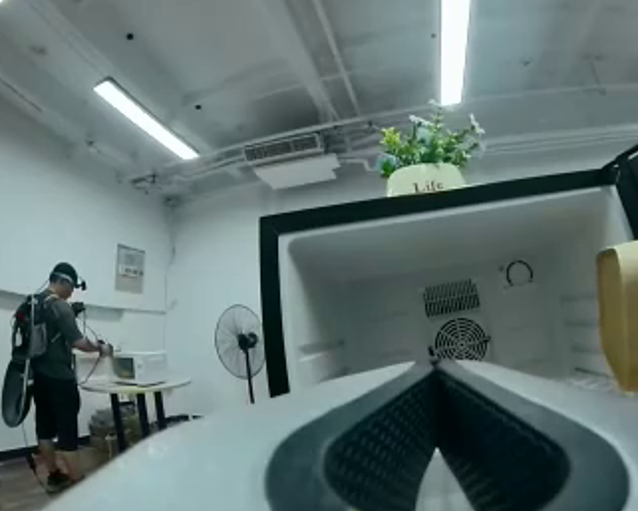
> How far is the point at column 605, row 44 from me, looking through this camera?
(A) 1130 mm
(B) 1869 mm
B
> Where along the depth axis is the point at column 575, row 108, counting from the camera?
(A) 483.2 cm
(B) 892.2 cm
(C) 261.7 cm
C
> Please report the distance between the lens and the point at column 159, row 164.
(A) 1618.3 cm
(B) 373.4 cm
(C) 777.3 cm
B
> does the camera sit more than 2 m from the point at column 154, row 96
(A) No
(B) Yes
B
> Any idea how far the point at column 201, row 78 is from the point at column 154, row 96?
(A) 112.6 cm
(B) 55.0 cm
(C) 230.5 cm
B
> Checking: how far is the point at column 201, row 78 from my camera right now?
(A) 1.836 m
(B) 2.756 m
B
